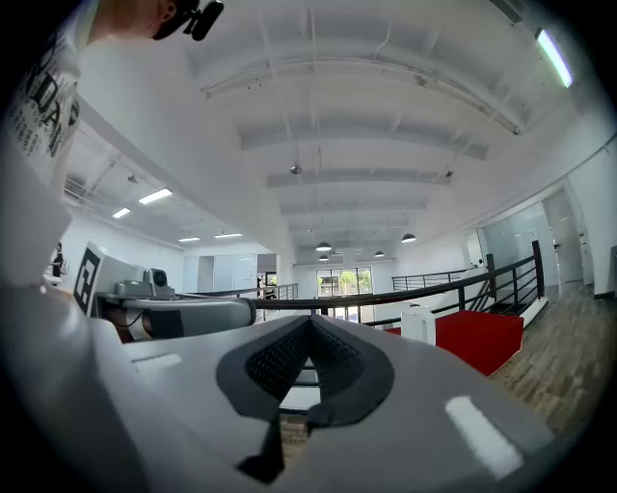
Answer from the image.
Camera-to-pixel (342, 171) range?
About 11.0 ft.
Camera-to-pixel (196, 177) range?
About 4.5 ft.
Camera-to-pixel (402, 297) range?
About 3.4 ft.
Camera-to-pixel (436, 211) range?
About 13.0 ft.
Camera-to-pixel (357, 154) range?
About 8.9 ft.
